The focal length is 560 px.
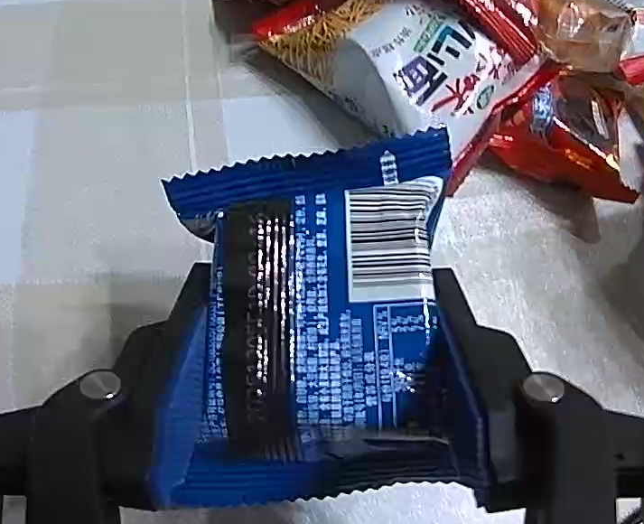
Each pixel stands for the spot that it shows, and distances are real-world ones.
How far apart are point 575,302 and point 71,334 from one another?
204 mm

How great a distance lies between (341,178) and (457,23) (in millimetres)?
148

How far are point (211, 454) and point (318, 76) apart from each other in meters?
0.193

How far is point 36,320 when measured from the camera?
0.625 feet

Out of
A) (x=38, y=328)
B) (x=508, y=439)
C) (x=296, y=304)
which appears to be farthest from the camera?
(x=38, y=328)

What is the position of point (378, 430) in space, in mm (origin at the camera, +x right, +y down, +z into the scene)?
(9, 30, 94)

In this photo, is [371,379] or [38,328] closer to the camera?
[371,379]

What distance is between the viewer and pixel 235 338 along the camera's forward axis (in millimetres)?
101

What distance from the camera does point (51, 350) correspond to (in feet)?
0.612

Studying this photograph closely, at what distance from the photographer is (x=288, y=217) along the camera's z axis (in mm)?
109

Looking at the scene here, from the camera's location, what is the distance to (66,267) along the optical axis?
0.203 meters

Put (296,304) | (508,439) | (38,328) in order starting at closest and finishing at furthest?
(508,439) < (296,304) < (38,328)

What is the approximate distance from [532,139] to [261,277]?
0.182m

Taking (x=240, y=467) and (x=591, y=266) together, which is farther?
(x=591, y=266)

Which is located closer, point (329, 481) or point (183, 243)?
point (329, 481)

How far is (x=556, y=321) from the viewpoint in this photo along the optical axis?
221 millimetres

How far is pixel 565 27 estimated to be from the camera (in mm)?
232

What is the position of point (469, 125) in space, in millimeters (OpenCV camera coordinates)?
(62, -56, 224)

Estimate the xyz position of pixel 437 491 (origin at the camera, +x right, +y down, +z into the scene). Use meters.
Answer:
(0.040, 0.084, 0.184)

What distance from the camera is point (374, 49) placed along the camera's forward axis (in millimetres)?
219

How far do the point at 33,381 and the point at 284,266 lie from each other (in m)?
0.130

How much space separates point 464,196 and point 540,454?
0.609 ft

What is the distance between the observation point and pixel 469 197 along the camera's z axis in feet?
0.800
